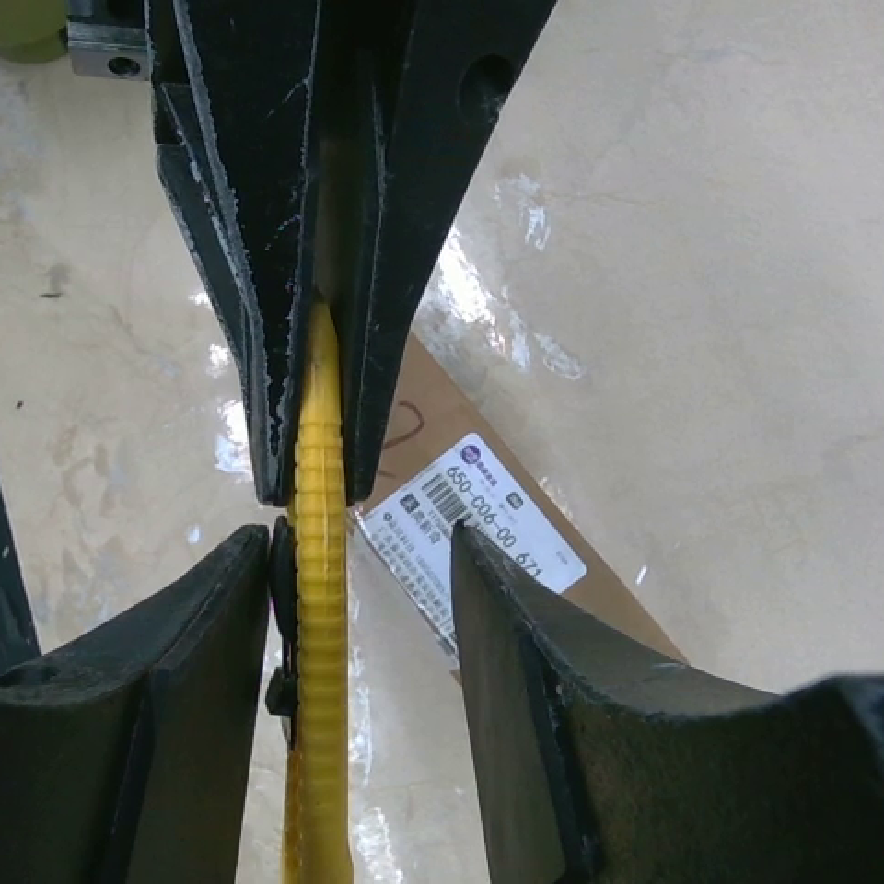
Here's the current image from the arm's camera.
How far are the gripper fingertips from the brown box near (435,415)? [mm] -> Distance from the claw tips to the brown box near (435,415) is estimated at 174 millimeters.
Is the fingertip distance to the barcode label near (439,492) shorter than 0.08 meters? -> no
